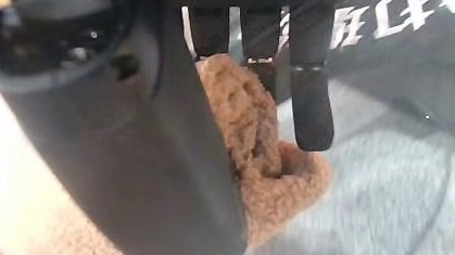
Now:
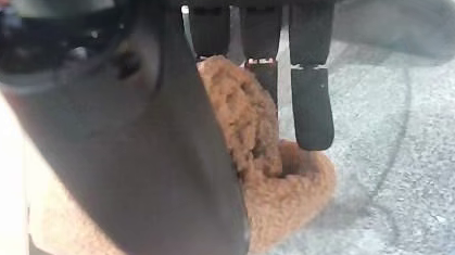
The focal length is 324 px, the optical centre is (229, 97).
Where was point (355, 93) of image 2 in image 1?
[386, 164]
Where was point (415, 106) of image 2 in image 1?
[451, 198]
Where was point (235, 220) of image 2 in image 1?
on the gripper
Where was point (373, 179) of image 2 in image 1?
out of view
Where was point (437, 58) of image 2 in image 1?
out of view
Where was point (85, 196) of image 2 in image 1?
on the gripper
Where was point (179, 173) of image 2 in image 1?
on the gripper
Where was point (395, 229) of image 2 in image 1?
out of view
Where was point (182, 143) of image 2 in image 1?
on the gripper
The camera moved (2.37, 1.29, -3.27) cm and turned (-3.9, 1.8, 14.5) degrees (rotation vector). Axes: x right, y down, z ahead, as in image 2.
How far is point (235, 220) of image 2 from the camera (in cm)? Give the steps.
In image 1: it moves with the camera, so can't triangulate
Depth by eye ≈ 8.3 cm
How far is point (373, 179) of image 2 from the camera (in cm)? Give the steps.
In image 1: out of view, so can't triangulate
Depth by eye ≈ 45.7 cm
